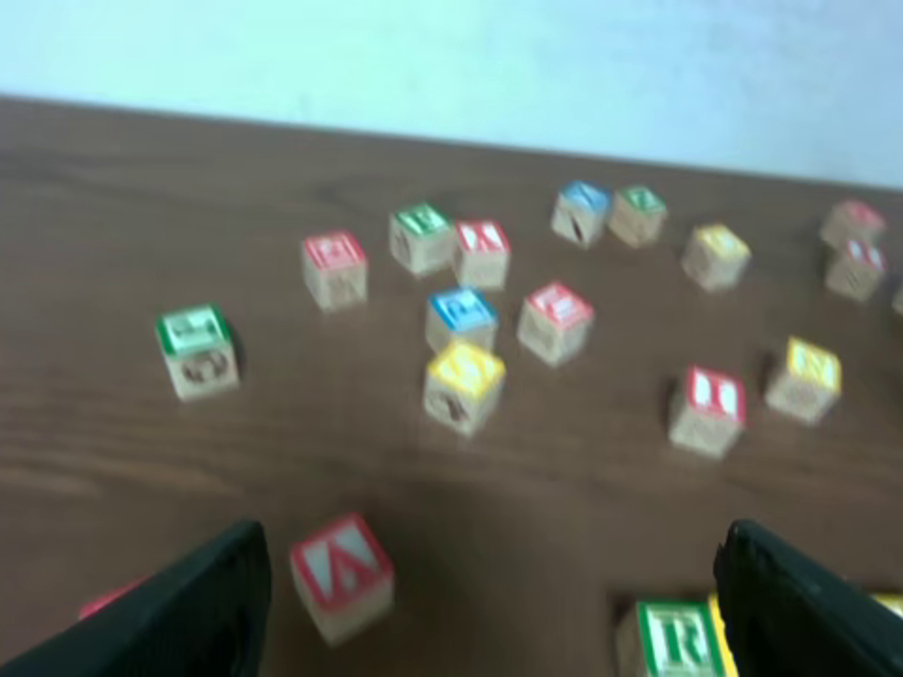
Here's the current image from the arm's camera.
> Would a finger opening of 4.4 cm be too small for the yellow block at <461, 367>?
No.
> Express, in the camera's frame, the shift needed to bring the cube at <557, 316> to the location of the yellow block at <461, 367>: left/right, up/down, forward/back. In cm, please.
5.3 left, 2.7 down and 4.0 back
